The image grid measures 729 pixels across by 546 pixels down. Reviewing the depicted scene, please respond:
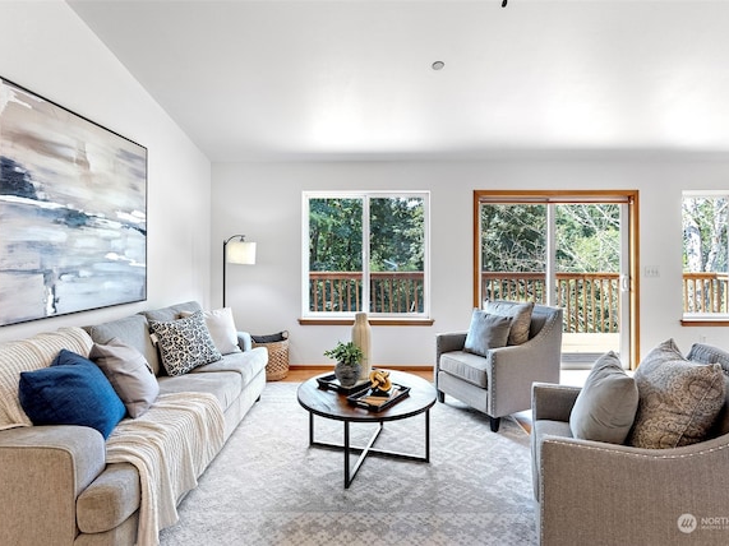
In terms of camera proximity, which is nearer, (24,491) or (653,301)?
(24,491)

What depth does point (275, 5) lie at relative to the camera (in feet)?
7.88

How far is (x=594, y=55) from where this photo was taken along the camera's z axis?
108 inches

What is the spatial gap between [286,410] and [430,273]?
2115mm

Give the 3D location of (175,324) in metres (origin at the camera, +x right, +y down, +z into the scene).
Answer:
(-1.38, 0.38, 2.86)

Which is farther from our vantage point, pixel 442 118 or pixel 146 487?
pixel 442 118

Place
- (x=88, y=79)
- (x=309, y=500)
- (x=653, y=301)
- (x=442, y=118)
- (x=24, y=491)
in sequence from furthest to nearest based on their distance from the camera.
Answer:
(x=653, y=301) > (x=442, y=118) > (x=88, y=79) > (x=309, y=500) > (x=24, y=491)

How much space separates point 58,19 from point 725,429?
12.1 ft

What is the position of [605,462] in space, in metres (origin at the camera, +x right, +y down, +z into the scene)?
(0.82, 0.64, 1.33)

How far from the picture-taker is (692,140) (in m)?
3.86

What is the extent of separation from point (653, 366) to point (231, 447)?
7.88 ft

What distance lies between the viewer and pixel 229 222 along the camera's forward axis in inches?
175

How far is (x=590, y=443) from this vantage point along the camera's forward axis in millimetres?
1376

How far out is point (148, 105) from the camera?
10.4ft

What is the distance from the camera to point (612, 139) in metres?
3.83

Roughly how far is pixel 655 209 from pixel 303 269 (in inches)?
154

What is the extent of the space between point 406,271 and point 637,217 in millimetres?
2567

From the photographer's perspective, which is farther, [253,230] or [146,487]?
[253,230]

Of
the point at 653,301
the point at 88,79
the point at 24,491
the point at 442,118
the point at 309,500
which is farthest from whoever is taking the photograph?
the point at 653,301

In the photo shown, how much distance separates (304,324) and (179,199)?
1.81 m

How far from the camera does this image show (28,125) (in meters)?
1.98

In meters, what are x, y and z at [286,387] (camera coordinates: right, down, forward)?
(-0.76, 1.11, 3.82)

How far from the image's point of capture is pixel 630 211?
436 centimetres
